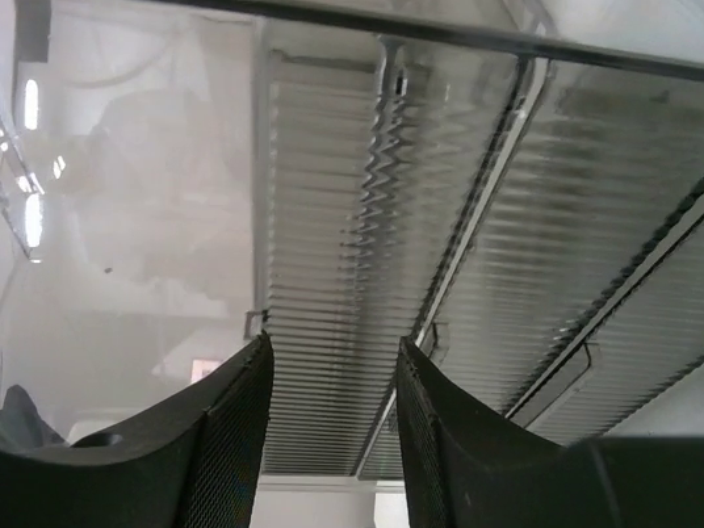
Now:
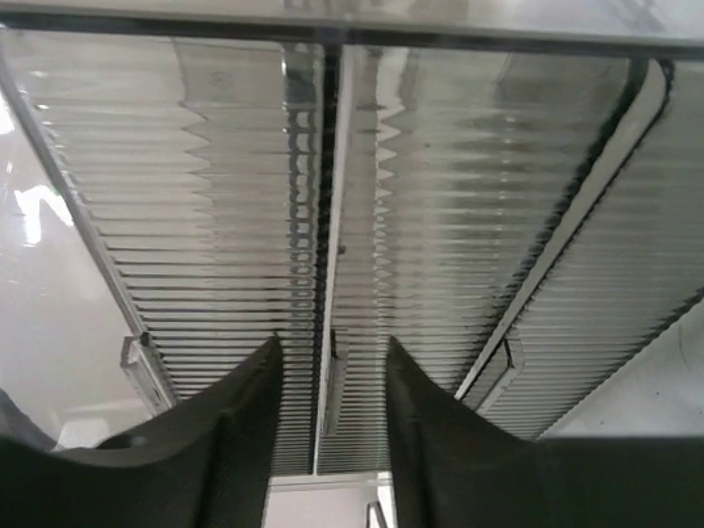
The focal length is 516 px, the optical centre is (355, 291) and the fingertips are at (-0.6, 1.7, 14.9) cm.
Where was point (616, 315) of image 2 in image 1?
[696, 326]
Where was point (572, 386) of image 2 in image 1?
[637, 392]
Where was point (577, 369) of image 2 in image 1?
[647, 376]
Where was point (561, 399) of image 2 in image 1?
[623, 406]
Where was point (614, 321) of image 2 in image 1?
[692, 331]
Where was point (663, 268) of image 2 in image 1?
out of view
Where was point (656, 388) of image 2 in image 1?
out of view
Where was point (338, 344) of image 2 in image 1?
[438, 338]
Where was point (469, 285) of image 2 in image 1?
[565, 288]
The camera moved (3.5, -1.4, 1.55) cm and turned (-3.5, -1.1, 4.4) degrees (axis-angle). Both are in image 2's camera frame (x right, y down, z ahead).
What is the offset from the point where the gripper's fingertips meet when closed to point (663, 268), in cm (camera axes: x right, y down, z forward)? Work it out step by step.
Match in image 1: out of view, so can't triangulate
Estimated depth: about 13.2 cm
Right of the camera = (x - centre x) * depth / focal length = (663 - 355) * 13.2 / 516 = 7.9 cm
Down from the camera = (y - centre y) * depth / focal length = (268 - 291) * 13.2 / 516 = -0.6 cm
Offset = (right, down, depth) - fingertips = (7.9, -0.6, 13.2) - (-0.6, 1.7, 14.9) = (8.5, -2.3, -1.7) cm
Would the fingertips close on that exact spot? no
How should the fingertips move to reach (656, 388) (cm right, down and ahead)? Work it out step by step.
Match in image 1: out of view, so can't triangulate
Estimated depth: about 16.5 cm
Right of the camera = (x - centre x) * depth / focal length = (656 - 355) * 16.5 / 516 = 9.6 cm
Down from the camera = (y - centre y) * depth / focal length = (388 - 291) * 16.5 / 516 = 3.1 cm
Offset = (right, down, depth) - fingertips = (9.6, 3.1, 16.5) - (-0.6, 1.7, 14.9) = (10.2, 1.4, 1.6) cm
Would the fingertips close on that exact spot? no
